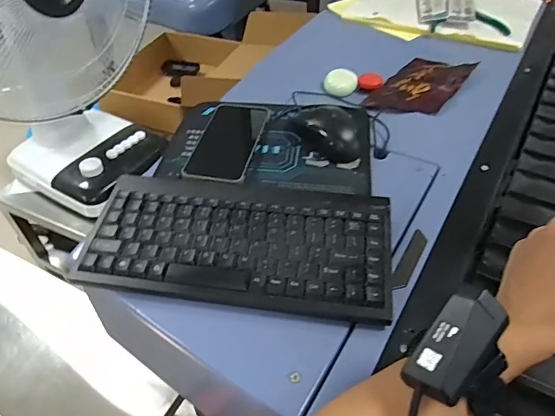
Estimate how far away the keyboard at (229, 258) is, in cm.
43.1
